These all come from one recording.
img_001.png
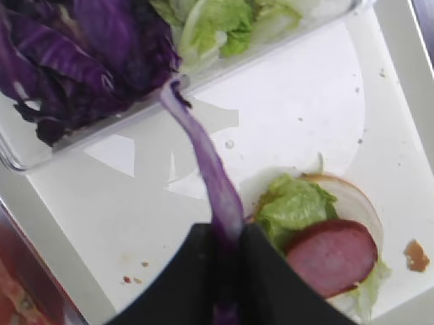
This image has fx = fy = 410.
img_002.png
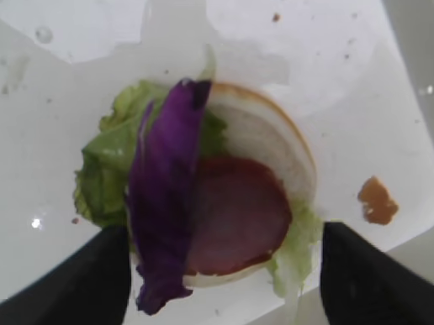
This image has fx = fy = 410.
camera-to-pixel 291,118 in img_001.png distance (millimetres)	260
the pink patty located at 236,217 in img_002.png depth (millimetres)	153
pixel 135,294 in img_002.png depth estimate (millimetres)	211
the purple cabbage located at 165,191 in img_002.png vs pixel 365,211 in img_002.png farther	pixel 365,211 in img_002.png
